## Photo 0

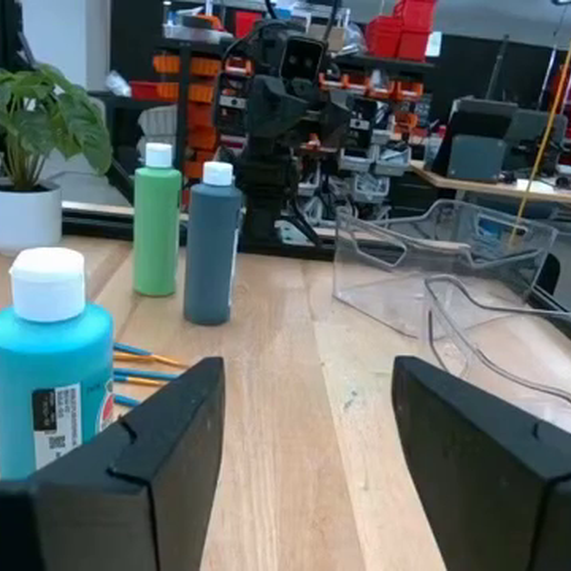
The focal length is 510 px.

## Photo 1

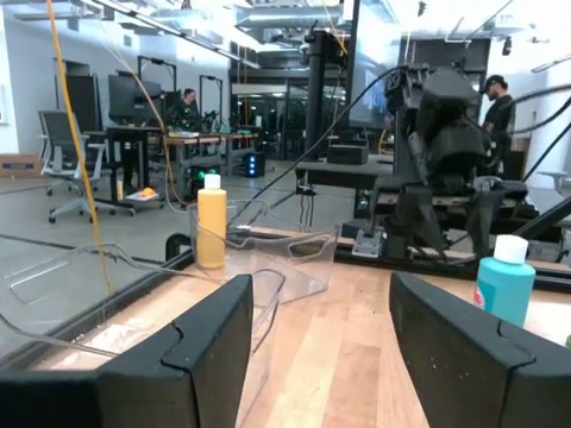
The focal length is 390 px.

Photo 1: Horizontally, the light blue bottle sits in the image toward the right.
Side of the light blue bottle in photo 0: left.
